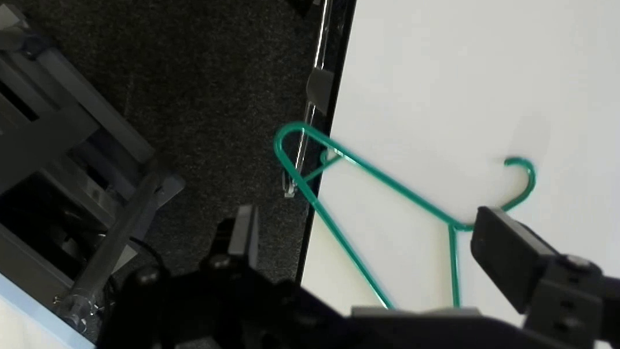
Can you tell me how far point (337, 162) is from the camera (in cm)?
42.9

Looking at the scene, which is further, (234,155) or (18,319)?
(234,155)

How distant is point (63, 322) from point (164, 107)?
2.399 ft

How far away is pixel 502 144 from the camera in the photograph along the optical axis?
17.96 inches

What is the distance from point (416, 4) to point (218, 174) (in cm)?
88.5

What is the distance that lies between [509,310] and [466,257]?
11.0 centimetres

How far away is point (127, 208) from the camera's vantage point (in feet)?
2.48

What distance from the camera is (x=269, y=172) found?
47.26 inches

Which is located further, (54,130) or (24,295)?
(54,130)

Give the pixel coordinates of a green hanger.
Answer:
[397, 188]

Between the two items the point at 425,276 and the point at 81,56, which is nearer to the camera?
the point at 425,276

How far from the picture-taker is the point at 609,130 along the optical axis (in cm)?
47.4

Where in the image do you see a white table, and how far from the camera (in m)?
[499,49], 0.421 m

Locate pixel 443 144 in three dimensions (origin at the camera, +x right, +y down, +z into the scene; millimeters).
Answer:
(146, -33, 444)

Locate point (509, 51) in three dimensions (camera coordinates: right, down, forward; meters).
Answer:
(0.206, -0.128, 0.424)

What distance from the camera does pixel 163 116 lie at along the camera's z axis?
1.09 m

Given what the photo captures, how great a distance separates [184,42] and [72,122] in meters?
0.35

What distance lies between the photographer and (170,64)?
105.0 cm

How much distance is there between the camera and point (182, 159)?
114.1cm
